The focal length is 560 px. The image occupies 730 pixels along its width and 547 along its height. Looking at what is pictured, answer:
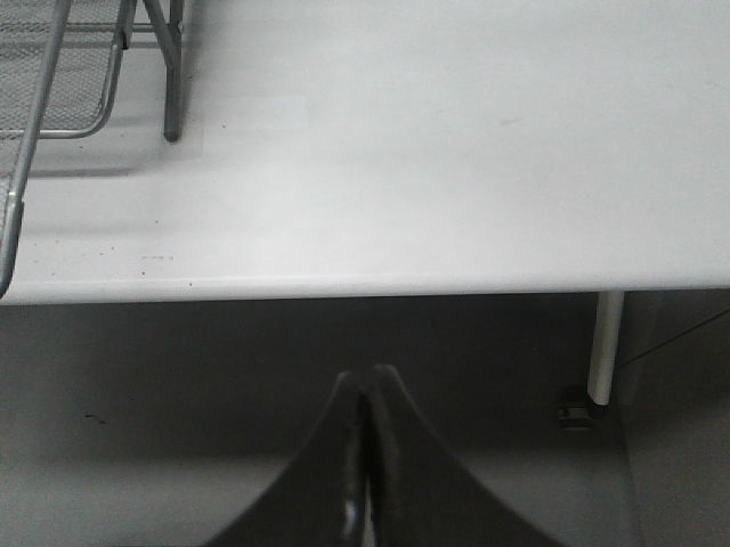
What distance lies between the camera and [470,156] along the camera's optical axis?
1.313ft

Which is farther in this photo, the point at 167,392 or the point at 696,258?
the point at 167,392

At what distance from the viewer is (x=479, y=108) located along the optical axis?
41.6cm

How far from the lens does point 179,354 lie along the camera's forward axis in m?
1.054

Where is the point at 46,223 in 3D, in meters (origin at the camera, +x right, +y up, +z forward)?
(-0.212, 0.025, 0.382)

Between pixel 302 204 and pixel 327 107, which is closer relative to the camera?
pixel 302 204

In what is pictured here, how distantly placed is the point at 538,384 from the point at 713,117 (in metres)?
0.696

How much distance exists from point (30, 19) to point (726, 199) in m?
0.529

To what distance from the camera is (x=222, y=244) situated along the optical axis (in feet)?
1.232

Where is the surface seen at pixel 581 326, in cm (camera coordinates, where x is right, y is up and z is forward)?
(41.2, -12.4, 105.8)

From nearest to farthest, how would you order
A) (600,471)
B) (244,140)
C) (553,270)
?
1. (553,270)
2. (244,140)
3. (600,471)

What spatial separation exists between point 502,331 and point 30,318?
884mm

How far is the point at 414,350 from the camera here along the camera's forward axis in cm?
104.1

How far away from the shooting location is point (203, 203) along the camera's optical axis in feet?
1.271

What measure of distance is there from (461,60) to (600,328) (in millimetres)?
451

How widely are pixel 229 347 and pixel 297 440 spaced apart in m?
0.209

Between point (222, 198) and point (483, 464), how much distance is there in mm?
778

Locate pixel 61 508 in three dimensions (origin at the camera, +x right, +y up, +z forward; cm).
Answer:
(-51.7, -42.8, 97.6)

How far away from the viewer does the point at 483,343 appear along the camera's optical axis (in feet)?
3.433

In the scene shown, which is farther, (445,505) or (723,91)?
(723,91)

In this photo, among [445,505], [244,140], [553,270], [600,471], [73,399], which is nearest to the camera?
[445,505]

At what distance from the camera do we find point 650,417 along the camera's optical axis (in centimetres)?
83.1

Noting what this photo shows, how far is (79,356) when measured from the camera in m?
1.065
